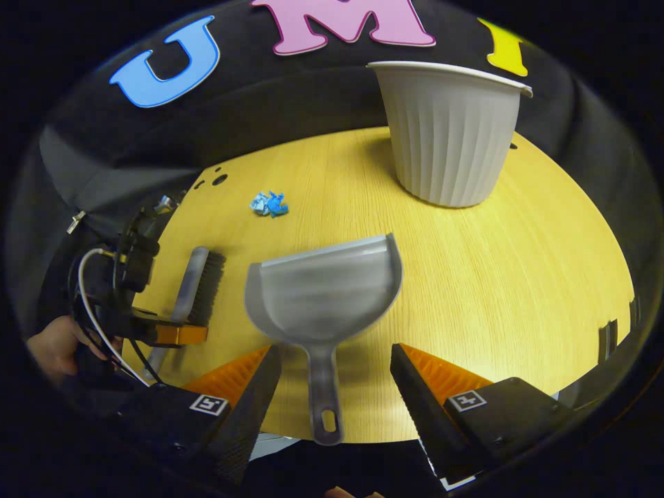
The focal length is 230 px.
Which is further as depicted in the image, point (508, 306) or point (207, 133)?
point (207, 133)

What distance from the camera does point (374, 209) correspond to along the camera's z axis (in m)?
0.34

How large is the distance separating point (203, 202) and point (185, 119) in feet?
0.99

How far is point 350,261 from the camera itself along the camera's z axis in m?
0.28

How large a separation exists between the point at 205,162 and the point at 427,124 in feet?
2.27

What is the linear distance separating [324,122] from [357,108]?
104 mm

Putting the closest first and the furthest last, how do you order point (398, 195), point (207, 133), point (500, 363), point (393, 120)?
point (500, 363) → point (393, 120) → point (398, 195) → point (207, 133)

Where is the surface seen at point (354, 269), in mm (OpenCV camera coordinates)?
(28, 29, 275)

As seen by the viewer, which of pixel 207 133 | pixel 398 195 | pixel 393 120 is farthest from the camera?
pixel 207 133

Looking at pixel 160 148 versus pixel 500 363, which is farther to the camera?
pixel 160 148

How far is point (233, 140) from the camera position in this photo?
547 millimetres

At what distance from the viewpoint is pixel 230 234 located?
0.39m

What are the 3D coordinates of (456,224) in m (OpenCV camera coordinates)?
(0.183, -0.042, 0.286)

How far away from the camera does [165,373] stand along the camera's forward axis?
237 mm

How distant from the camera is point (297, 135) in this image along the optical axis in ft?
1.85

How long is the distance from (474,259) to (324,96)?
1.749 ft

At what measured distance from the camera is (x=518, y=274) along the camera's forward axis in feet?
0.70

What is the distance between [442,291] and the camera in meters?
0.23

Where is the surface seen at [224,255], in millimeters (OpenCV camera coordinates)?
(-192, 12, 362)

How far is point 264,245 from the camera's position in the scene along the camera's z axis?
1.158ft

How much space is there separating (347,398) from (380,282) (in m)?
0.16

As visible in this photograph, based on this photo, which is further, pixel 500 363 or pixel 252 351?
pixel 252 351

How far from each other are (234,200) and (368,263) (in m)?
0.36
